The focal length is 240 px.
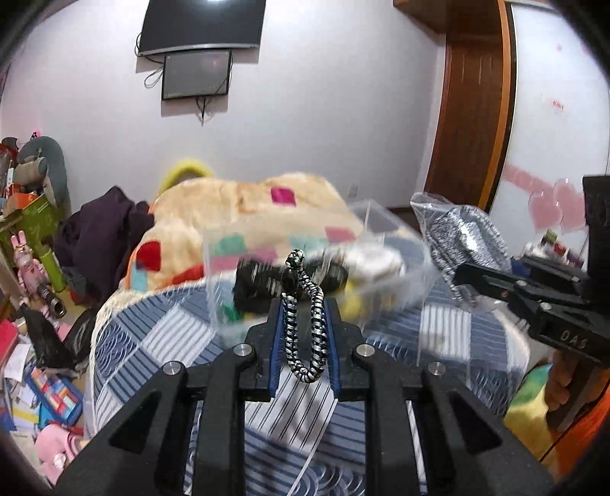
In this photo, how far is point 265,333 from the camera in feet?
0.30

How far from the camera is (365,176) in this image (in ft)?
6.17

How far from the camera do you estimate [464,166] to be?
1637 mm

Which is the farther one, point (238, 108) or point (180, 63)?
point (238, 108)

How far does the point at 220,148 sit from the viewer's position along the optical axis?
130.4 cm

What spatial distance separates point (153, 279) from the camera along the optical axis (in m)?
0.47

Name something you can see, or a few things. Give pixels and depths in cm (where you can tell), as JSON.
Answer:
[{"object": "wooden door", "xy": [473, 99], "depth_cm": 133.2}, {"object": "clear plastic bin", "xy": [381, 267]}, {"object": "beige patchwork blanket", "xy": [248, 206], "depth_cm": 69.3}, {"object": "blue patterned table", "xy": [153, 343], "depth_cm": 21.4}, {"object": "black-and-white braided bracelet", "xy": [305, 324]}]

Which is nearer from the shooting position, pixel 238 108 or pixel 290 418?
pixel 290 418

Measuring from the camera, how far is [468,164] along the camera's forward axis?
1.59 metres

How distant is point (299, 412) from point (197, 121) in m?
1.47

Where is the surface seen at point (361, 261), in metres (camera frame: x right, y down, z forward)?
(0.058, 0.016, 0.234)

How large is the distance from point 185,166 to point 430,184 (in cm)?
215.1

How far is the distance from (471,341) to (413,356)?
9.3 centimetres

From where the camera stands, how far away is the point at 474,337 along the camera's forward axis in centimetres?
22.9

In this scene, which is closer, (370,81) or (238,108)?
(238,108)

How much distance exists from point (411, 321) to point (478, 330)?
10.5cm

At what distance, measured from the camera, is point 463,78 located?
4.355 feet

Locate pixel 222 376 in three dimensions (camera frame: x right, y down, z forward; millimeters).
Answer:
(-26, 41, 63)
